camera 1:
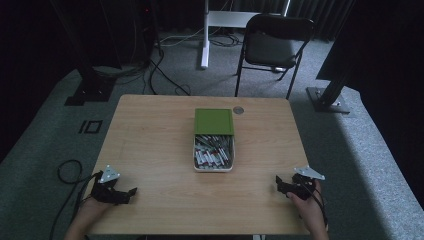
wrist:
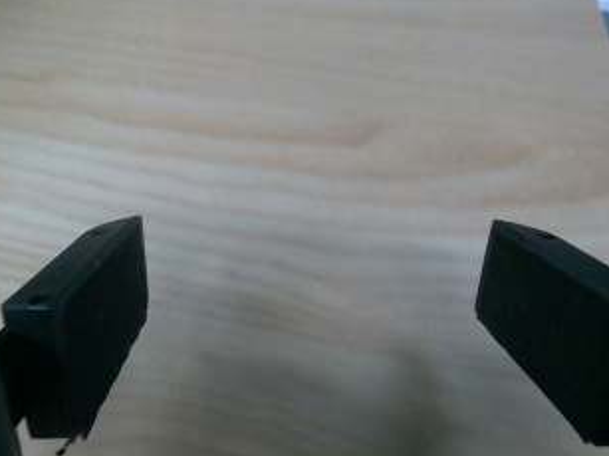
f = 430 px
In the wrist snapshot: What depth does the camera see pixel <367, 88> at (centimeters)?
17.1cm

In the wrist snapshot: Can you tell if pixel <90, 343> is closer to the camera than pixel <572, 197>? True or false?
True

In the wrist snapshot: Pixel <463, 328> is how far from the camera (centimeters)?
12.6cm

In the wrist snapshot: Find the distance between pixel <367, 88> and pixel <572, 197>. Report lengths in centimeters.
8.1cm

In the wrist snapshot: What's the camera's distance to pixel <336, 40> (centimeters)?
18.5cm

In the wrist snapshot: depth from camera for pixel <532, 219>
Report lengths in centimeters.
14.6cm

